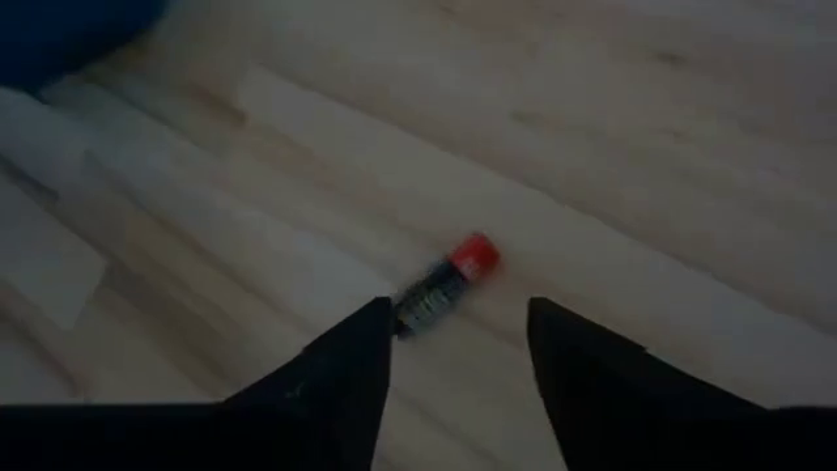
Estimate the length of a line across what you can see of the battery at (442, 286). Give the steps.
Actual span ≈ 1.5 cm
Endpoints: (429, 270), (455, 303)
Apparent span = sqrt((455 - 429)^2 + (303 - 270)^2) = 42 px
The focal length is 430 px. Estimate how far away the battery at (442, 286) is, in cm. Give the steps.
Depth = focal length * actual span / apparent span = 430 * 1.5 / 42 = 15.4 cm
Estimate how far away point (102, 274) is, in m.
0.210
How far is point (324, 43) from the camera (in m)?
0.194
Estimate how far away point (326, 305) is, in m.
0.177
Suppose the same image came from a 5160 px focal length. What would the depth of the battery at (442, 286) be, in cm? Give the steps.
Depth = focal length * actual span / apparent span = 5160 * 1.5 / 42 = 184.3 cm
